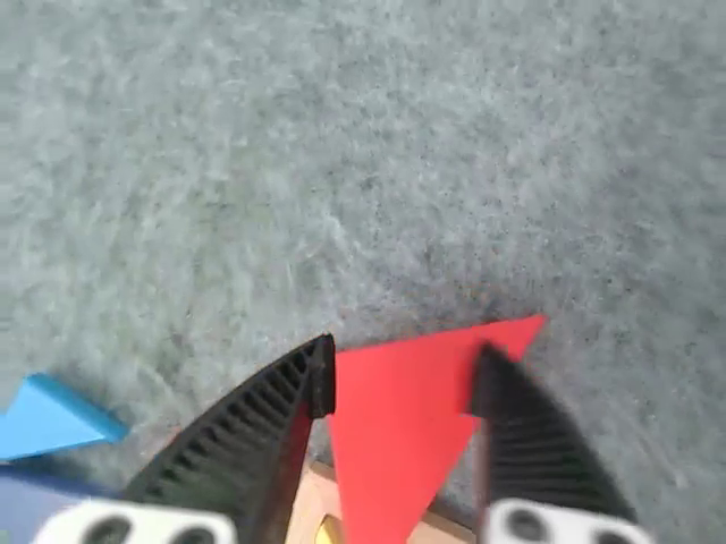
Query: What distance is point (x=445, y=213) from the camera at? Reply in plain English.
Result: From the lens, point (x=445, y=213) is about 17 cm away.
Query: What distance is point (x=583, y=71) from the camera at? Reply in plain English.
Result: From the lens, point (x=583, y=71) is about 16 cm away.
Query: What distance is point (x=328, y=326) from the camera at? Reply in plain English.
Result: From the lens, point (x=328, y=326) is about 17 cm away.
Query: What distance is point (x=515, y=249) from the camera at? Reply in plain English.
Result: From the lens, point (x=515, y=249) is about 16 cm away.
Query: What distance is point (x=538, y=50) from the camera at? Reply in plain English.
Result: From the lens, point (x=538, y=50) is about 17 cm away.
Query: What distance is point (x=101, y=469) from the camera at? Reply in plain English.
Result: From the lens, point (x=101, y=469) is about 17 cm away.
